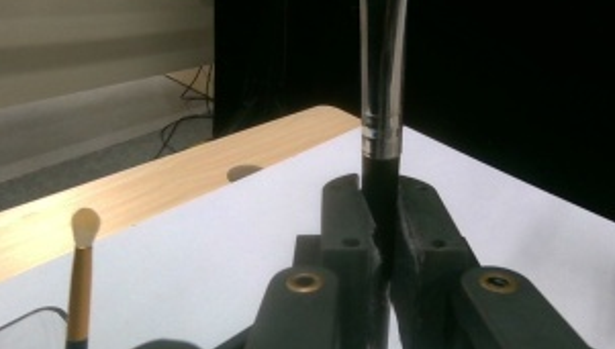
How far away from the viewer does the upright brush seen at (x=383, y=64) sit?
About 8.0 centimeters.
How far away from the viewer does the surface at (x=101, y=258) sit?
About 33.4 centimeters.
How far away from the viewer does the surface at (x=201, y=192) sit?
About 45.8 centimeters.
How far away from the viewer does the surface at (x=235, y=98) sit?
About 152.7 centimeters.
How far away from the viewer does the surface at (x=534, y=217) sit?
About 48.3 centimeters.
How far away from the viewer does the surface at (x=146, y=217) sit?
About 41.4 centimeters.
